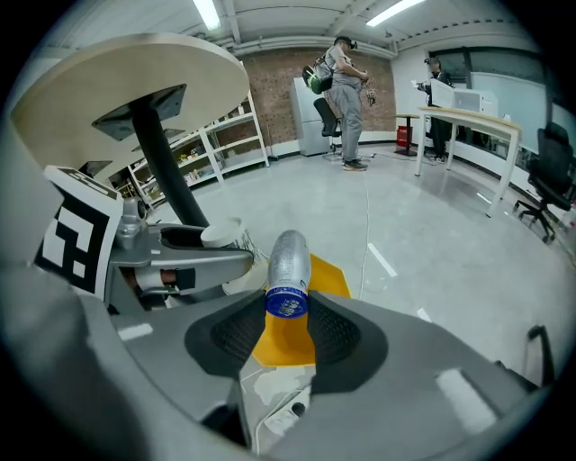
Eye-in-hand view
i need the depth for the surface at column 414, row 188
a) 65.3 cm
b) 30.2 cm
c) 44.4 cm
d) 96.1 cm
d)
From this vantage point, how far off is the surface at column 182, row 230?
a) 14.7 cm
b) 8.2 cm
a)
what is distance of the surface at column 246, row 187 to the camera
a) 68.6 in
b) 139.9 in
a)
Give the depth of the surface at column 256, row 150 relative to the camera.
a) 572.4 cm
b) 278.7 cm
b)
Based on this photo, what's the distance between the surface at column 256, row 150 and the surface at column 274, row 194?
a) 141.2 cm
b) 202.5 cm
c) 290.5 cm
b)
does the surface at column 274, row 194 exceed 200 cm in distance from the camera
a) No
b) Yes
a)
